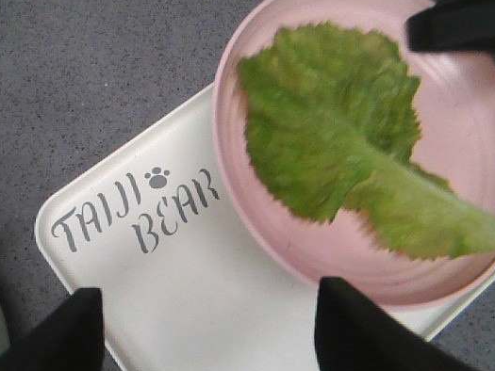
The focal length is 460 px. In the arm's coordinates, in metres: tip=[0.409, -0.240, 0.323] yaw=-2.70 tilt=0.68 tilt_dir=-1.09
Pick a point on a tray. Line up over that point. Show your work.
Tray: pixel (210, 324)
Where the gripper would land: (209, 331)
Gap right in the picture ≈ 0.001 m
Gap up in the picture ≈ 0.004 m
Picture right, in the arm's axes = (cos(yaw), sin(yaw)) = (cos(-2.70), sin(-2.70)) = (-0.904, -0.427)
Picture up, in the arm's axes = (-sin(yaw), cos(yaw)) = (0.427, -0.904)
Move = gap right · picture right + gap up · picture up = 0.001 · (-0.904, -0.427) + 0.004 · (0.427, -0.904) = (0.001, -0.004) m
New position = tip + move = (0.409, -0.240) + (0.001, -0.004) = (0.410, -0.244) m
Length of the move = √(0.001² + (-0.004)²) = 0.004 m
Lined up already (within 0.02 m)? 0.004 < 0.02, so yes
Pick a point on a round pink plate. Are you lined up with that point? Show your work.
Round pink plate: pixel (466, 104)
Where the gripper would land: (209, 331)
Gap right in the picture ≈ 0.164 m
Gap up in the picture ≈ 0.140 m
Picture right, in the arm's axes = (cos(yaw), sin(yaw)) = (cos(-2.70), sin(-2.70)) = (-0.904, -0.427)
Picture up, in the arm's axes = (-sin(yaw), cos(yaw)) = (0.427, -0.904)
Move = gap right · picture right + gap up · picture up = 0.164 · (-0.904, -0.427) + 0.140 · (0.427, -0.904) = (-0.088, -0.197) m
New position = tip + move = (0.409, -0.240) + (-0.088, -0.197) = (0.321, -0.437) m
Length of the move = √((-0.088)² + (-0.197)²) = 0.216 m
Lined up (within 0.02 m)? 0.216 ≥ 0.02, so no
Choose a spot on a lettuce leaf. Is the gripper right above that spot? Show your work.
Lettuce leaf: pixel (334, 130)
Where the gripper would land: (209, 331)
Gap right in the picture ≈ 0.070 m
Gap up in the picture ≈ 0.108 m
Picture right, in the arm's axes = (cos(yaw), sin(yaw)) = (cos(-2.70), sin(-2.70)) = (-0.904, -0.427)
Picture up, in the arm's axes = (-sin(yaw), cos(yaw)) = (0.427, -0.904)
Move = gap right · picture right + gap up · picture up = 0.070 · (-0.904, -0.427) + 0.108 · (0.427, -0.904) = (-0.017, -0.128) m
New position = tip + move = (0.409, -0.240) + (-0.017, -0.128) = (0.392, -0.368) m
Length of the move = √((-0.017)² + (-0.128)²) = 0.129 m
Lined up (within 0.02 m)? 0.129 ≥ 0.02, so no
